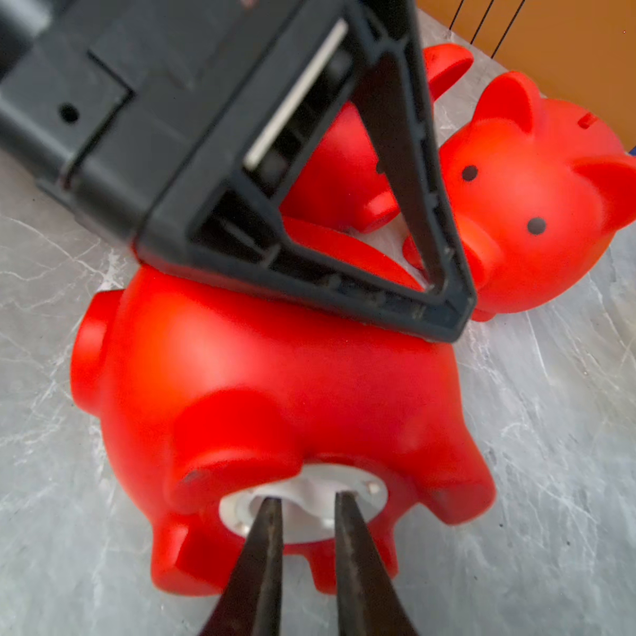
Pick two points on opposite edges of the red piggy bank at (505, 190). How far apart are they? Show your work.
Actual size ≈ 9.0 cm
Edges: (450, 138), (589, 269)
Size in the image = √((589 − 450)² + (269 − 138)²) = 191 px
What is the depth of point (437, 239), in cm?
8.6
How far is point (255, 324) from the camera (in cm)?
7.5
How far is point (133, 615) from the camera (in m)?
0.126
